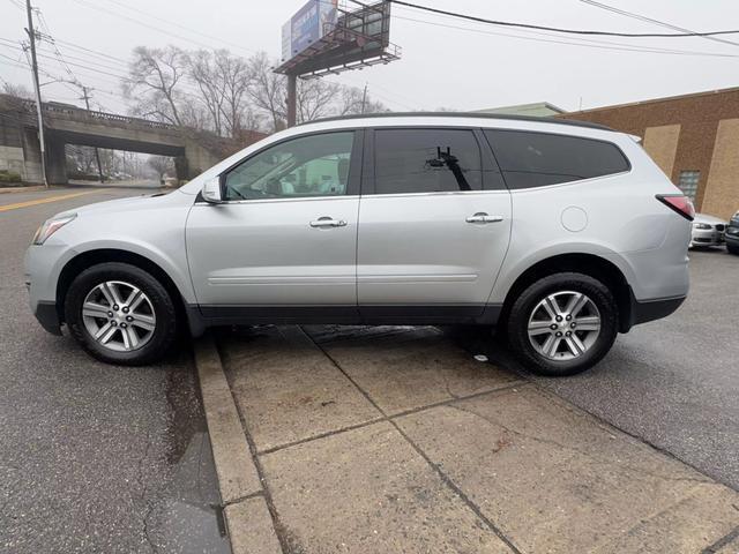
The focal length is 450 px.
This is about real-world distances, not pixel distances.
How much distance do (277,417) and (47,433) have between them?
1258mm

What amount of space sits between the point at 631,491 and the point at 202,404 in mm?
2462

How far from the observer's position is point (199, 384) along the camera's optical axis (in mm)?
3189

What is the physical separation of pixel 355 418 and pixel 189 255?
1.61m

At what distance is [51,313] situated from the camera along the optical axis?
3.29 meters

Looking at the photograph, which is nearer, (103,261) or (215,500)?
(215,500)

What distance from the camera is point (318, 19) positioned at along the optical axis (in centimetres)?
3841

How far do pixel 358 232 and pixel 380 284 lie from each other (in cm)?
40

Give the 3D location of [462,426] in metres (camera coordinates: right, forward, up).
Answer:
(0.55, 2.67, -0.88)

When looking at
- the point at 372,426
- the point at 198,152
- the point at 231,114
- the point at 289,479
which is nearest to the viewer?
the point at 289,479

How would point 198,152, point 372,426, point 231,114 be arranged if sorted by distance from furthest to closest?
point 231,114
point 198,152
point 372,426

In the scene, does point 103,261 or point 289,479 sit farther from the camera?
point 103,261

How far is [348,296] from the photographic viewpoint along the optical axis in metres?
3.25

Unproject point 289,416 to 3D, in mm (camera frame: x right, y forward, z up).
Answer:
(-491, 2760, -851)

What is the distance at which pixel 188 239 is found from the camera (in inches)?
124

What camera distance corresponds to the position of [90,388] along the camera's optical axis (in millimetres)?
3039

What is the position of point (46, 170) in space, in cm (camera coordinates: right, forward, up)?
(-2720, 3803, 900)

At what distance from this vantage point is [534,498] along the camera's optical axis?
6.86ft

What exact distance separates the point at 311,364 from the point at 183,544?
5.75ft

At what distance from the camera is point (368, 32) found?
122 ft

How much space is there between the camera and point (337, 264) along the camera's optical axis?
3.17 m

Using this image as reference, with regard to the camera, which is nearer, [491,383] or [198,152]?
[491,383]

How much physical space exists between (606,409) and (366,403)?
1565 millimetres
